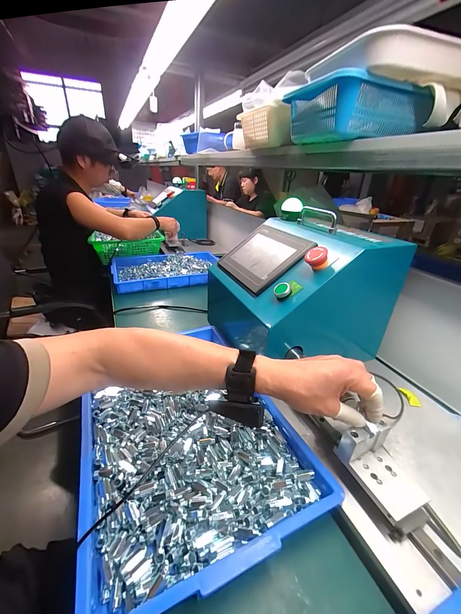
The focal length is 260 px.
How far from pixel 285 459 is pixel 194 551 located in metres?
0.154

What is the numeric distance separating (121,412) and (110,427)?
33 mm

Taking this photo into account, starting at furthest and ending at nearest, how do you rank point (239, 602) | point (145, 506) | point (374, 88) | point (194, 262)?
point (194, 262)
point (374, 88)
point (145, 506)
point (239, 602)

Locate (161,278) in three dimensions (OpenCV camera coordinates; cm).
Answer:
(-24.3, -9.9, 92.4)

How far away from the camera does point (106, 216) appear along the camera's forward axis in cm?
98.7

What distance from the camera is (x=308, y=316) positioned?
499 millimetres

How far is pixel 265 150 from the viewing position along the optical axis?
773 millimetres

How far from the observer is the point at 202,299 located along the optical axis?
0.942 meters

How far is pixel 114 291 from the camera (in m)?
0.895

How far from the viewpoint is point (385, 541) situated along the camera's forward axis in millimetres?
300

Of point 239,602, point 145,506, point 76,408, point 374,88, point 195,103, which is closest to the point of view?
point 239,602

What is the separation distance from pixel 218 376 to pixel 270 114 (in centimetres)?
67.2

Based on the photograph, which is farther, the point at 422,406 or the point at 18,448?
the point at 18,448

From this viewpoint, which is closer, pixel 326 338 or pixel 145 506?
pixel 145 506

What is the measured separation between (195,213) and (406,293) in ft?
3.998

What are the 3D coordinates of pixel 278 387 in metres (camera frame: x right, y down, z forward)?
(0.057, 0.096, 0.313)

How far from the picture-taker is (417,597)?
0.844 ft

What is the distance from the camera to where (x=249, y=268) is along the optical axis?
552mm

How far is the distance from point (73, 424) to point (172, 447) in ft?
3.864

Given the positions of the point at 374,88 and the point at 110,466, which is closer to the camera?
the point at 110,466

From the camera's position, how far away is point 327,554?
30.2 cm

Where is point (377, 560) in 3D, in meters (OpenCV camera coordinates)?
(0.160, 0.276, 0.288)

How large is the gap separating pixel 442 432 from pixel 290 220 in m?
0.486
